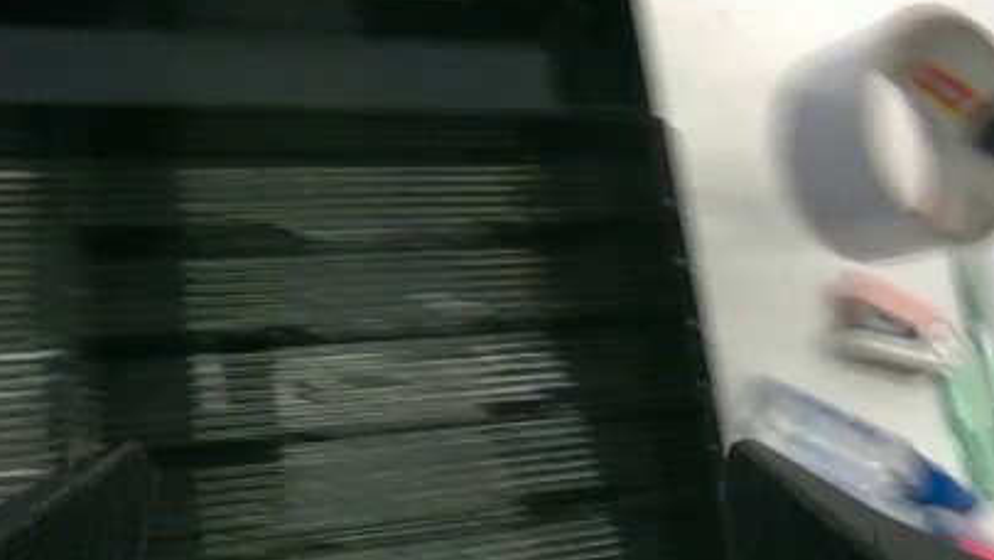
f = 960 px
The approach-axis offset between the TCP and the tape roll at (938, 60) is 231 mm.
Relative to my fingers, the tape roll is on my right.
